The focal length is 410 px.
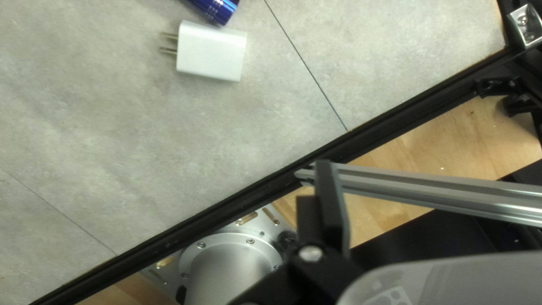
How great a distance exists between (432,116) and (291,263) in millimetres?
308

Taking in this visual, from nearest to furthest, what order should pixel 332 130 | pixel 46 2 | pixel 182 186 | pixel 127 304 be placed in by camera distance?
pixel 46 2, pixel 332 130, pixel 182 186, pixel 127 304

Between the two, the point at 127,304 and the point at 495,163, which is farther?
the point at 127,304

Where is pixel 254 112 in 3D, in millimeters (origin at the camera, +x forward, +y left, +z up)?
(390, 15, 37)

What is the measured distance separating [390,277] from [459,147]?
380 mm

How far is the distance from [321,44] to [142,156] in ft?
0.666

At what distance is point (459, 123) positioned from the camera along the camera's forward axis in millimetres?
400

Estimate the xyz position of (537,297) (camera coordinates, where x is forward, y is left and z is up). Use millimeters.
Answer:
(69, -47, -26)

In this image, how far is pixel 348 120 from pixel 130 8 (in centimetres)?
21.1

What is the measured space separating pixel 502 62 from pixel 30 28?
392mm

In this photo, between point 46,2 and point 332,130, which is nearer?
point 46,2

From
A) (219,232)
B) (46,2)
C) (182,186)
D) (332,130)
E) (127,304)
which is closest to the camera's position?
(46,2)

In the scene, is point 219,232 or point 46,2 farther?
point 219,232

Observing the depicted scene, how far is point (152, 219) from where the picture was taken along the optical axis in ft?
1.506

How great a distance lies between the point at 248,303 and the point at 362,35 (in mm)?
300

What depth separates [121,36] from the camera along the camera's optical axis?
1.154 feet

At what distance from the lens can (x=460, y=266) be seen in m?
0.077

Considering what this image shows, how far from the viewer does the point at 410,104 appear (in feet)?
1.248

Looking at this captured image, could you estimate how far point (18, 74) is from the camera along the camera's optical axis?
36.9 centimetres

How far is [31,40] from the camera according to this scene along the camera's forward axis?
0.354 m

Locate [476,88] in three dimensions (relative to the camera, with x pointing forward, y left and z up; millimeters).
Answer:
(354, -182, 57)

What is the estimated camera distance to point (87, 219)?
45.8cm

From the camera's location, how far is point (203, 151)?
41.2 cm
